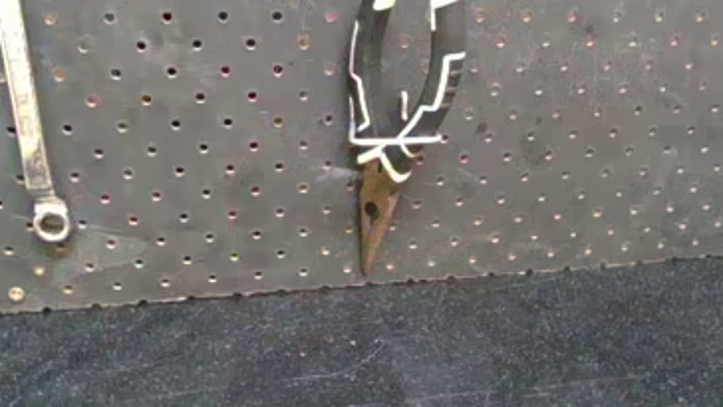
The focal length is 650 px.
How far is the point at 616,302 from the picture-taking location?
391 mm

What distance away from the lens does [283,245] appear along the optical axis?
1.186ft

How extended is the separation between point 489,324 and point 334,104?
5.87 inches

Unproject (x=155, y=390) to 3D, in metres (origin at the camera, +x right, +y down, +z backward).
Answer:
(-0.098, 0.089, -0.301)

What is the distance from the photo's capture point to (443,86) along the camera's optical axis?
293 millimetres

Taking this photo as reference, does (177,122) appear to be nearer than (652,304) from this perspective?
Yes

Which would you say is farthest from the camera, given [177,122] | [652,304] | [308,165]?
[652,304]

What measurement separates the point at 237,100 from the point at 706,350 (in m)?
0.285

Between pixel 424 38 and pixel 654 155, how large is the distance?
162 millimetres

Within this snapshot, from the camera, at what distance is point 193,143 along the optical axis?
0.325m

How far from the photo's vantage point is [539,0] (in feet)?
1.100

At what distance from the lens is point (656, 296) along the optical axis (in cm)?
39.8

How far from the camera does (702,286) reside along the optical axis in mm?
410

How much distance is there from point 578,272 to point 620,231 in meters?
0.036

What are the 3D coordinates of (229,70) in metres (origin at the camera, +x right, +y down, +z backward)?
(-0.065, -0.065, -0.313)

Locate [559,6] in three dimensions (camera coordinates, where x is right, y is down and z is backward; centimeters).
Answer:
(10.2, -10.2, -33.9)

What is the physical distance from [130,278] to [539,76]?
0.249m

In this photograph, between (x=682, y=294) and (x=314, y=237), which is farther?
(x=682, y=294)

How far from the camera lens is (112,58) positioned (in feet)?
0.979

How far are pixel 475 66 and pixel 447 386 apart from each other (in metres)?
0.165

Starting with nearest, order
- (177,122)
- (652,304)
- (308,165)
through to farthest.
(177,122) → (308,165) → (652,304)

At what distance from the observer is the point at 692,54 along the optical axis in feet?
1.199

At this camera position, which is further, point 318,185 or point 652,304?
point 652,304
